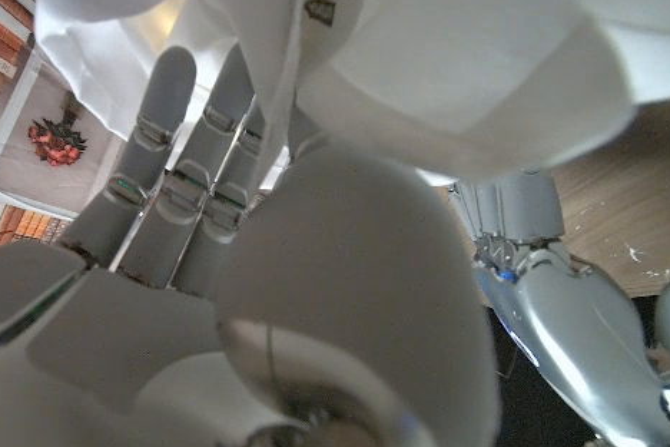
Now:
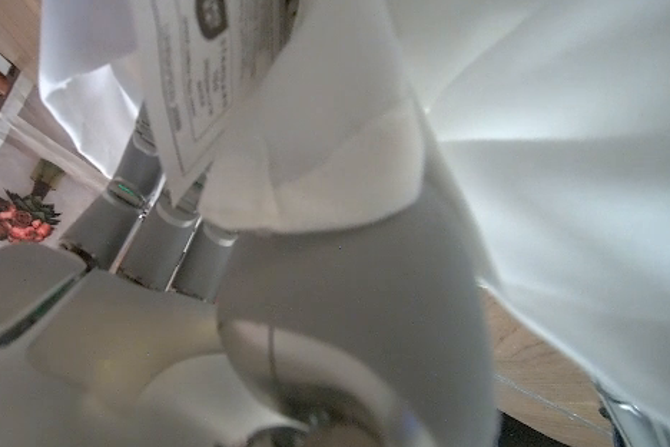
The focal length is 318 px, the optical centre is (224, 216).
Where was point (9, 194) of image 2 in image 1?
[45, 121]
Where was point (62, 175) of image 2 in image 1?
[83, 108]
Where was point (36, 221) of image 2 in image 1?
[67, 145]
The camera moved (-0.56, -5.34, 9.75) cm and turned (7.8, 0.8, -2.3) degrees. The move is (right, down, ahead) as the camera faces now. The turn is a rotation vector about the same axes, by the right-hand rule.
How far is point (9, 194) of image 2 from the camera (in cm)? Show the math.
Match in image 1: (45, 121)
Lens distortion: small, but non-square pixels can throw off triangulation
Depth by eye ~ 40.6 cm
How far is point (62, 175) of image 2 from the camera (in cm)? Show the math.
Match in image 1: (83, 108)
Lens distortion: small, but non-square pixels can throw off triangulation
Depth by eye ~ 45.8 cm
